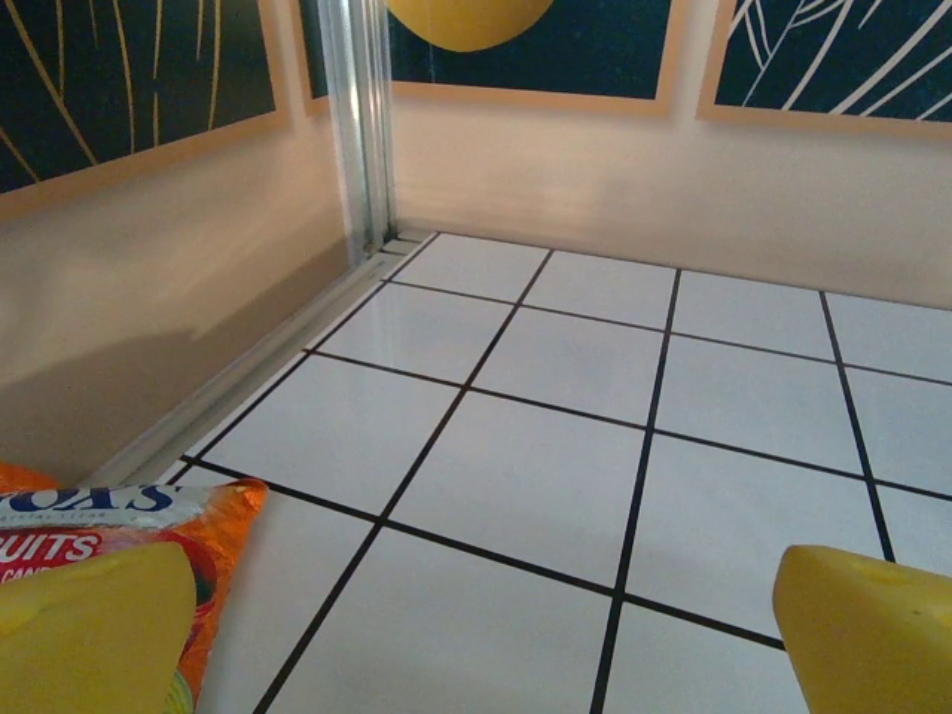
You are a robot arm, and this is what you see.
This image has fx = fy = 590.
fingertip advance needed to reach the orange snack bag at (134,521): 3.4 inches
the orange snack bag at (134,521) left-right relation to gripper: left
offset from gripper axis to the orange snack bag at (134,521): left by 4.7 inches, then down by 2.7 inches
